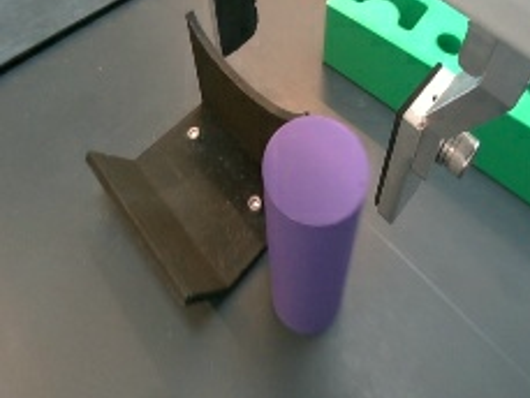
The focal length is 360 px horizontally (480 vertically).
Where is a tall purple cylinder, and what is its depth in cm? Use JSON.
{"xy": [315, 170], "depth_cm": 16.8}
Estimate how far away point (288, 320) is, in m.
0.228
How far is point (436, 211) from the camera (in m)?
0.276
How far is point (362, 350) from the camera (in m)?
0.228
